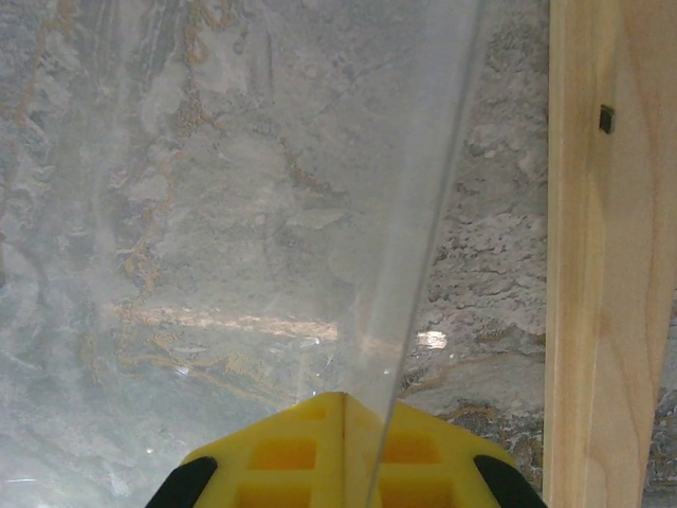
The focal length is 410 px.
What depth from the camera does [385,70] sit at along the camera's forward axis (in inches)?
3.45

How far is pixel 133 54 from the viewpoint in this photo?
9.1 centimetres

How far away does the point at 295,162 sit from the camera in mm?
97

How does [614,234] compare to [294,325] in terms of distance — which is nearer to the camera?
[614,234]

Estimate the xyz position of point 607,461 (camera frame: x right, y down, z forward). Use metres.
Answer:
(0.074, 0.057, 0.113)

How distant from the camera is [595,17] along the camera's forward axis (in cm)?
8.0

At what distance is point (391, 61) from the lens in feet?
0.285

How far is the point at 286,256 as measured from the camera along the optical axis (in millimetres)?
108

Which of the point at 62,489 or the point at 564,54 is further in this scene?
the point at 62,489

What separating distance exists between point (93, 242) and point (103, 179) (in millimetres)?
19

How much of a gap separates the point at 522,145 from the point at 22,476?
0.206 m

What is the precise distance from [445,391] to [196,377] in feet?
0.251

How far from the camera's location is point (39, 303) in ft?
0.399

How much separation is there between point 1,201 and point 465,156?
4.71 inches

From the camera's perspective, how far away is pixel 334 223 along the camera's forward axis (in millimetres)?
103

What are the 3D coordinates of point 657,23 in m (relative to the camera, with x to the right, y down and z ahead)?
(0.061, -0.044, 0.078)

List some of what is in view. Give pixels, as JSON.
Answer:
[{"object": "clear sheet", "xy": [424, 212]}]
